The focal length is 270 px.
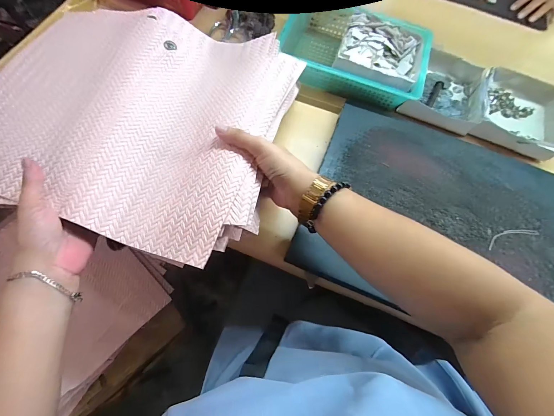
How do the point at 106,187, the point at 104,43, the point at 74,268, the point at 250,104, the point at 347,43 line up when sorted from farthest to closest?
the point at 347,43, the point at 104,43, the point at 250,104, the point at 106,187, the point at 74,268

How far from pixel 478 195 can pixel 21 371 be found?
586mm

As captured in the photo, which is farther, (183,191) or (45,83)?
(45,83)

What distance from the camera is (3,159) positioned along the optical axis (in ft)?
1.048

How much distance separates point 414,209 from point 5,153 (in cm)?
55.8

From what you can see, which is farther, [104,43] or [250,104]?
[104,43]

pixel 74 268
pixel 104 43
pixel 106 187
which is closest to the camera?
pixel 74 268

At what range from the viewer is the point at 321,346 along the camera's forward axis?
0.352 metres

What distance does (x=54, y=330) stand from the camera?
24.8 cm

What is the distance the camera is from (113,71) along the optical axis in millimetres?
348

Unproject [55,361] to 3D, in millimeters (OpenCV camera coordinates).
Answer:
(-218, 150, 248)

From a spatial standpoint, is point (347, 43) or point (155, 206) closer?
point (155, 206)

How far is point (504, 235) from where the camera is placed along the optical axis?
1.292 feet

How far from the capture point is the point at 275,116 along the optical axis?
1.130 ft

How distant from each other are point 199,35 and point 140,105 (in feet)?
0.542

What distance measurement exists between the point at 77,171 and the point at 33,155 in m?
0.081

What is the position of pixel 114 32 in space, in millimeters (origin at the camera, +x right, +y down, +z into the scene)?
(-247, -265, 389)

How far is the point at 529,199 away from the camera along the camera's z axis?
42.1cm

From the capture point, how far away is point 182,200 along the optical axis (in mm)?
304

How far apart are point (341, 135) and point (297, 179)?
184 mm

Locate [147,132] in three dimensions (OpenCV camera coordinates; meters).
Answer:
(-0.173, -0.101, 0.344)

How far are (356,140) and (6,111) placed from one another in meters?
0.501

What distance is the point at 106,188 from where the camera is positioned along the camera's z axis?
11.98 inches
